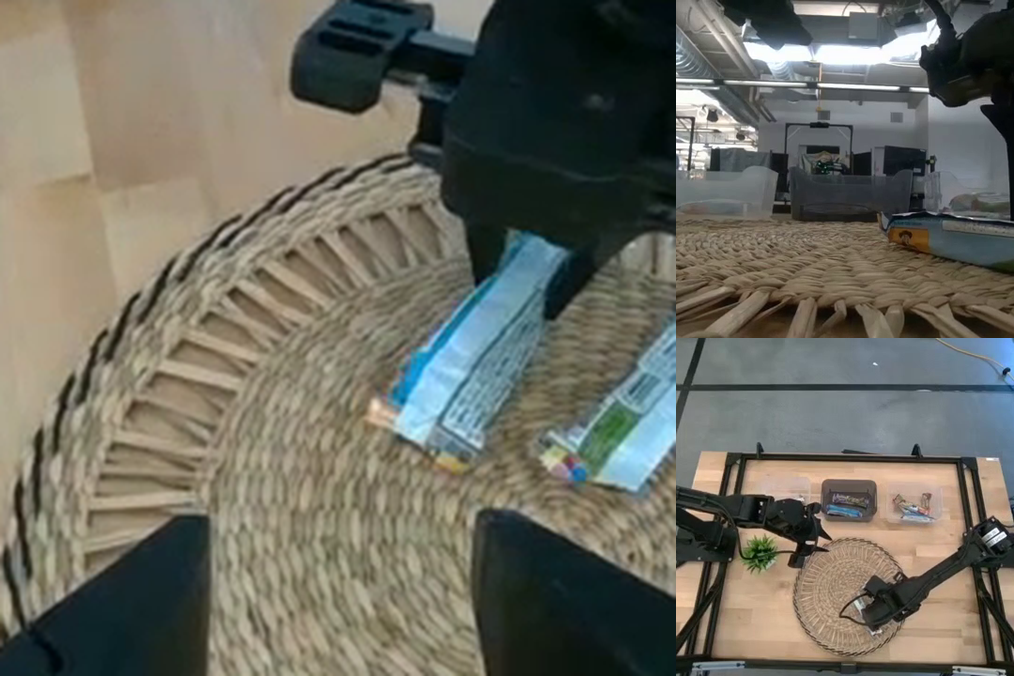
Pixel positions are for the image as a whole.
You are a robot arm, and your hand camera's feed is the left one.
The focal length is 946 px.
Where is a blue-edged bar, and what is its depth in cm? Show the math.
Pixel: (470, 360)
Edges: (449, 320), (523, 372)
Span in pixels = sqrt((523 - 449)**2 + (372 - 320)**2) = 90 px
Real span ~ 3.3 cm
Distance from the camera = focal length * real span / span in pixels = 946 * 3.3 / 90 = 34.7 cm
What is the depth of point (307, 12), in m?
0.488
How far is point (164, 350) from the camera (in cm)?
37.2
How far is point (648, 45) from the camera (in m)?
0.258
